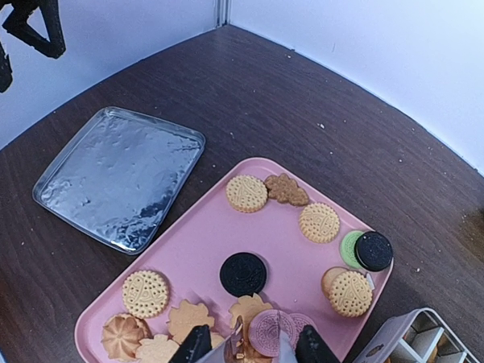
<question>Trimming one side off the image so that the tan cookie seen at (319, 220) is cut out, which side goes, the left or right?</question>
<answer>right</answer>
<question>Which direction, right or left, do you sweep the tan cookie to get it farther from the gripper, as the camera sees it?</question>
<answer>right</answer>
